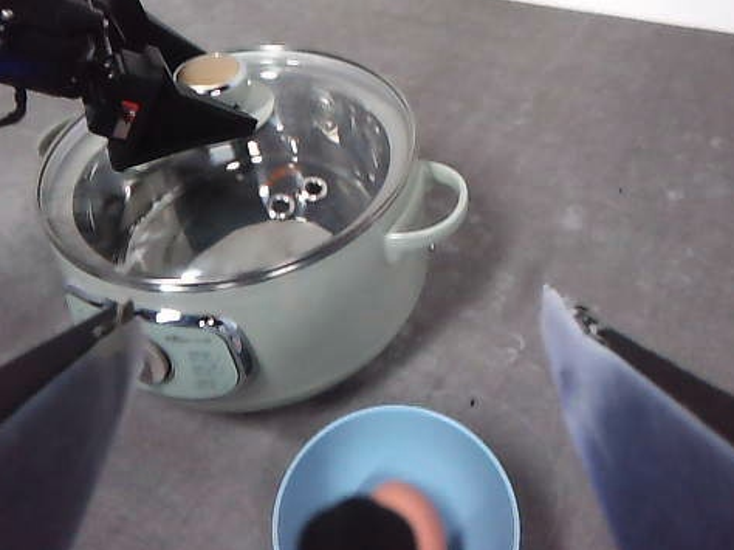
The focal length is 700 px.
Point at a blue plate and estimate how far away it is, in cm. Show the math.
Location: (387, 442)
Opposite edges: (282, 481), (508, 481)
Size in the image = 508 − 282 = 226 px
True size ≈ 11.4 cm
Depth = focal length × true size ÷ size in the image = 700 × 11.4 ÷ 226 = 35.3 cm
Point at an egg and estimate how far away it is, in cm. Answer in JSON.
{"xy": [398, 496], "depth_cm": 38.1}
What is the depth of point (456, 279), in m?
0.521
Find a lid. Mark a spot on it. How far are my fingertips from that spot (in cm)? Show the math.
Where the fingertips would meet: at (346, 318), depth ≈ 13.4 cm
Lid: at (239, 209), depth ≈ 54.9 cm
Forward = object depth − fingertip depth = 54.9 − 13.4 = 41.5 cm
Right of the fingertips ≈ -8.5 cm
Down from the fingertips ≈ -0.5 cm
Distance = √(forward² + right² + down²) = √(41.5² + (-8.5)² + (-0.5)²) = 42.4 cm
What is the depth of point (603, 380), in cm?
10.9
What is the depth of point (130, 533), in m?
0.402
